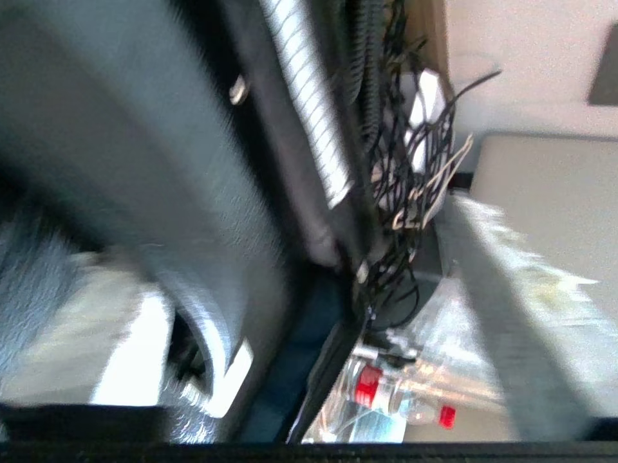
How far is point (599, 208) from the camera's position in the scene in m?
0.713

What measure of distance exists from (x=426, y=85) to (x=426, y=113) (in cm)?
4.2

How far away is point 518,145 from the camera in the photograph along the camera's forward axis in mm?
797

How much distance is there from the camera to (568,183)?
74.3 centimetres

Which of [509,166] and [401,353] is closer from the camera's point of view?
[401,353]

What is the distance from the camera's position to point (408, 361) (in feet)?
1.796

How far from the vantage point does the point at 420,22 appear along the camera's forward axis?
666 mm

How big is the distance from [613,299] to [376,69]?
0.522 metres

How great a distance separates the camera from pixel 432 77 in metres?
0.648

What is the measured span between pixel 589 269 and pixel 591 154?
0.209 m

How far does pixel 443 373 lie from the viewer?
1.724ft

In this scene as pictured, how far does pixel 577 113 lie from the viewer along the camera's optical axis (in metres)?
0.728

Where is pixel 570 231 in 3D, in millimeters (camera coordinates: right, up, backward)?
(434, 0, -715)

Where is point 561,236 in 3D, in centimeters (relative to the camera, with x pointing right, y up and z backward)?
(42.0, -0.8, -71.6)

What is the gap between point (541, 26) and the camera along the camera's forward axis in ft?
2.072

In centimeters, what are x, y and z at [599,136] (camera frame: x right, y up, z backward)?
(50.5, 16.6, -75.2)

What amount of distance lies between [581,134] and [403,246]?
375 mm

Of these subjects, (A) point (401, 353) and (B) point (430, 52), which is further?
(B) point (430, 52)

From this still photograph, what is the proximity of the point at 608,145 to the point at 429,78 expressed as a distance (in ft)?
1.179
